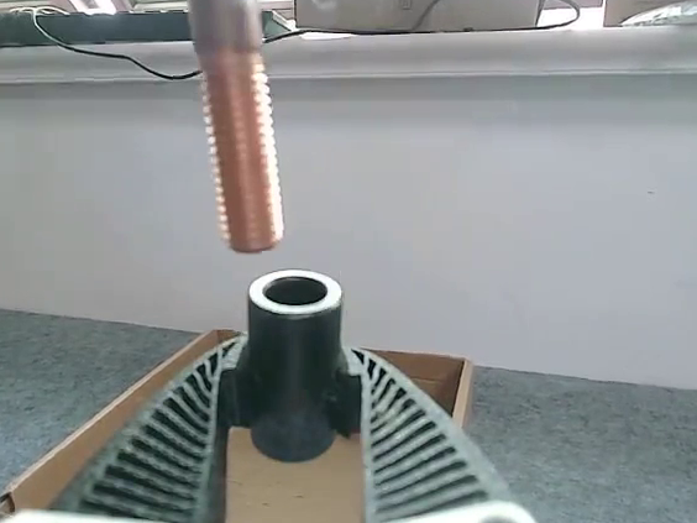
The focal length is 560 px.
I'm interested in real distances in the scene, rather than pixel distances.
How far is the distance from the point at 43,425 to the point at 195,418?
36.8 cm

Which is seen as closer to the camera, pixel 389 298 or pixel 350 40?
pixel 350 40

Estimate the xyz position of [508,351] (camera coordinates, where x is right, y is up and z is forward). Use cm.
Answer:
(12.9, -7.2, 45.7)

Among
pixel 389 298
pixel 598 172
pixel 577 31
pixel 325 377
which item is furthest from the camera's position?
pixel 389 298

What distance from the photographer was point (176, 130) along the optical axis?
45.8 centimetres

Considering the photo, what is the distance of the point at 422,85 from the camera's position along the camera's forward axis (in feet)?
1.291

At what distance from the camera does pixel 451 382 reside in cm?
35.3

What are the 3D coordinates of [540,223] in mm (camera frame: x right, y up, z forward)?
(141, 28, 414)

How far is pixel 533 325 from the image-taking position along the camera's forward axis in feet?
1.457

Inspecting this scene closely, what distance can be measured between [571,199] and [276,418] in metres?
0.346

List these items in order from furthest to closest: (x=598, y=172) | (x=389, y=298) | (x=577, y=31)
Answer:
(x=389, y=298)
(x=598, y=172)
(x=577, y=31)

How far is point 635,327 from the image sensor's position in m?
0.423

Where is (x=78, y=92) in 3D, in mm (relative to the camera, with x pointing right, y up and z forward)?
(-226, 142, 467)

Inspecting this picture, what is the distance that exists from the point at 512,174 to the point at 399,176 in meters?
0.081

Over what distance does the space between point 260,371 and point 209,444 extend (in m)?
0.021

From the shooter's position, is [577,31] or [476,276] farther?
[476,276]

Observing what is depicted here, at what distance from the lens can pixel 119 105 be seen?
1.517ft

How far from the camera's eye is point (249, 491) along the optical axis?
34.8 centimetres

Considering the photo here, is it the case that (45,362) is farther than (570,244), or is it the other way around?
(45,362)

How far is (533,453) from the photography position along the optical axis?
1.243ft

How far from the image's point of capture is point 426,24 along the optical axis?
34.7 cm

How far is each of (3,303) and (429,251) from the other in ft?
1.464
